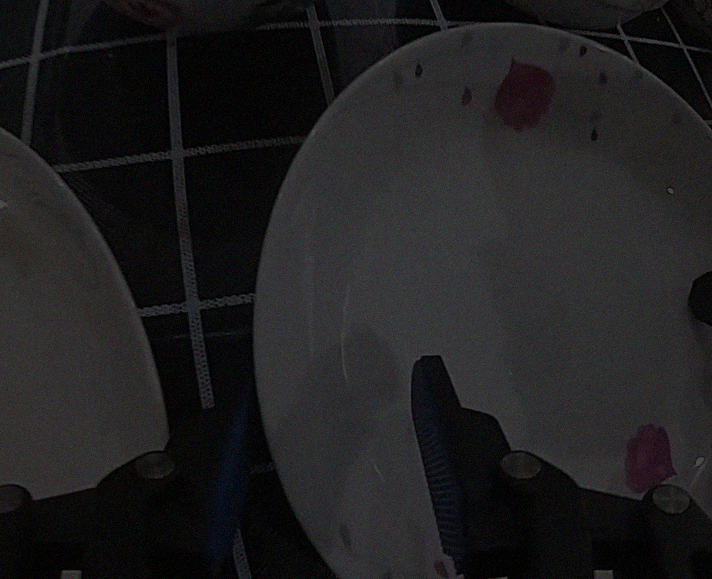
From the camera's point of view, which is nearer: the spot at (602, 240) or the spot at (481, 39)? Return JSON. {"result": "spot at (481, 39)"}
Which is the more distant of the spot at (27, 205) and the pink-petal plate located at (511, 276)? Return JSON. {"result": "pink-petal plate located at (511, 276)"}
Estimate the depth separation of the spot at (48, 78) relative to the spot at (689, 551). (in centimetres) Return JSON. {"result_cm": 8.1}
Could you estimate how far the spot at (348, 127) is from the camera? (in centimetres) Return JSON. {"result_cm": 12.0}
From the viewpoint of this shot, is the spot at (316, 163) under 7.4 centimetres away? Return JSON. {"result": false}
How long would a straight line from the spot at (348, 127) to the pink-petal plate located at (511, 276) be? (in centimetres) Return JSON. {"result_cm": 6.7}
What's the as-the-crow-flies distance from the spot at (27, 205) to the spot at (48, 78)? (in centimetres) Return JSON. {"result_cm": 6.1}
